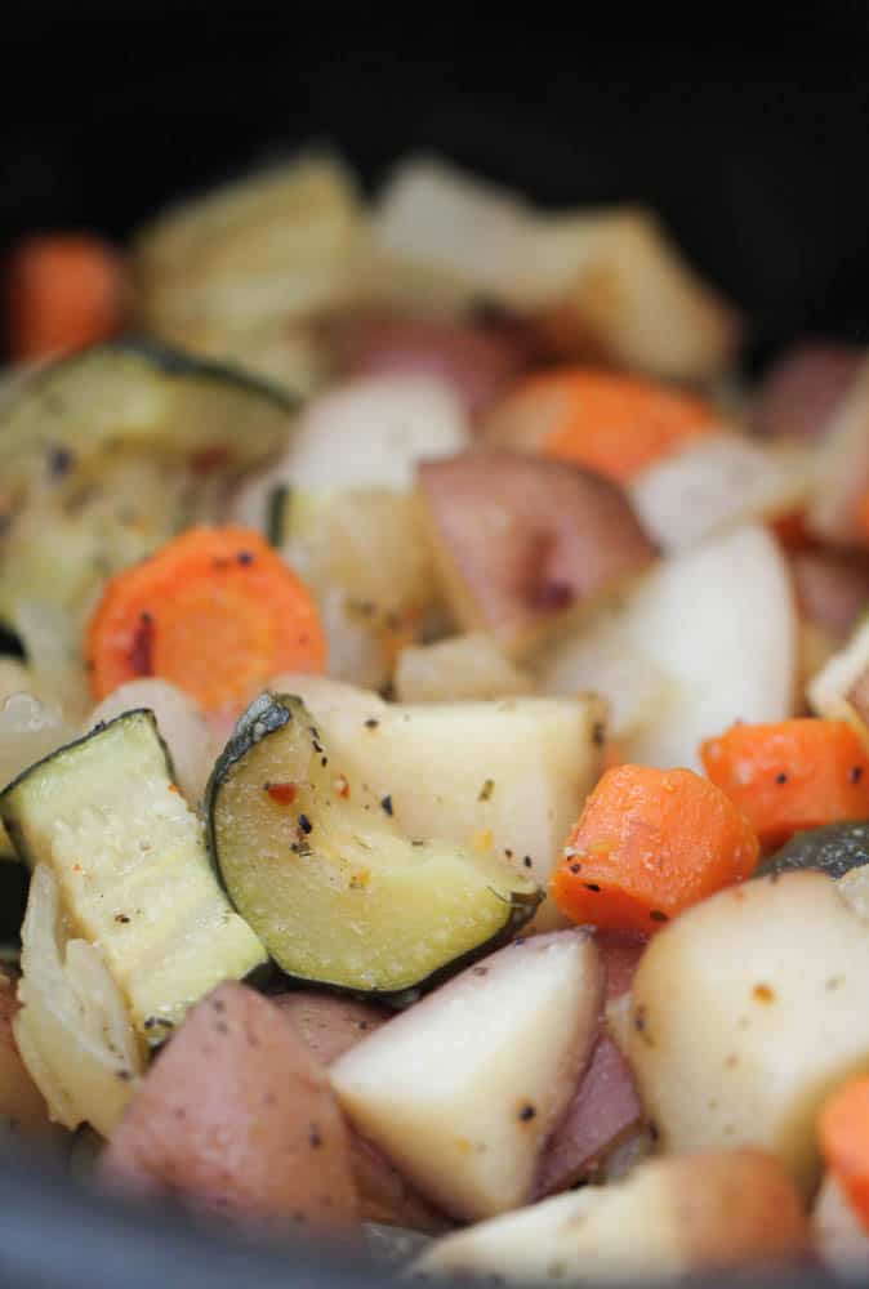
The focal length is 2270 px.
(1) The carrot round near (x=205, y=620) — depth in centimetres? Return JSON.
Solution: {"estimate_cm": 29.1}
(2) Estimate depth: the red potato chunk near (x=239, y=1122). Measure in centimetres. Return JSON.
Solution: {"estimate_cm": 22.1}
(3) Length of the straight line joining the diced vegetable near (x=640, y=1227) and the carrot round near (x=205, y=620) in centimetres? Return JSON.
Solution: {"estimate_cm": 11.1}
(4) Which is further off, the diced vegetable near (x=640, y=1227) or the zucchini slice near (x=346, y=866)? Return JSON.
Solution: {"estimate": "zucchini slice"}
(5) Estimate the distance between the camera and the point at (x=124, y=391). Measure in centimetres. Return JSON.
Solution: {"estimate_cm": 31.8}
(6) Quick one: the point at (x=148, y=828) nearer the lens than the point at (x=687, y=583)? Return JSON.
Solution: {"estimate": true}
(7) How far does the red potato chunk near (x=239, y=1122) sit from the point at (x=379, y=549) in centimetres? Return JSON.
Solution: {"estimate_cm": 10.7}
